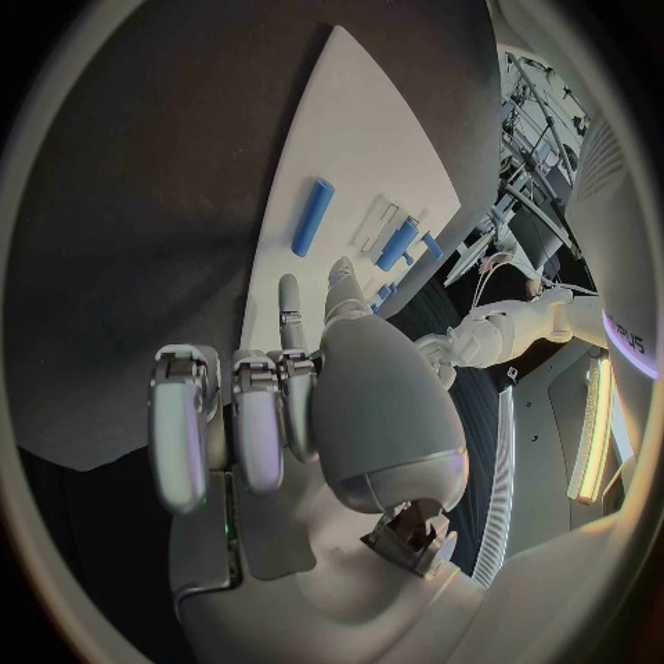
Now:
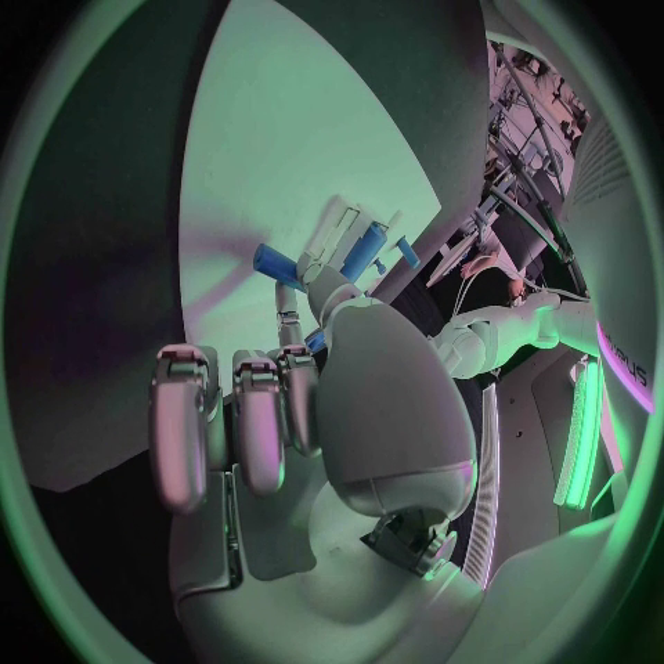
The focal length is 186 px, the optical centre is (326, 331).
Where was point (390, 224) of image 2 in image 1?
[420, 219]
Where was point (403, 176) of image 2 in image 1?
[430, 178]
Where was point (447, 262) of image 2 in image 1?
[464, 261]
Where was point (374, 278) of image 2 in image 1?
[401, 270]
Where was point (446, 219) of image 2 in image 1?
[464, 215]
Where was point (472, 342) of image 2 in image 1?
[489, 332]
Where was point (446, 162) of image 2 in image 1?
[465, 164]
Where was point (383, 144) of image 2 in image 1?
[417, 152]
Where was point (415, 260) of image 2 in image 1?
[439, 253]
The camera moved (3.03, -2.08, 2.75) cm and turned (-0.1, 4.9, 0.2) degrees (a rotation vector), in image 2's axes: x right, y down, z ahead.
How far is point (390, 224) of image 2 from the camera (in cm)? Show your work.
In image 1: (420, 219)
Lens distortion: too large to triangulate
Depth ~ 21.6 cm
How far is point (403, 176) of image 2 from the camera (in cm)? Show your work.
In image 1: (430, 178)
Lens distortion: too large to triangulate
Depth ~ 15.9 cm
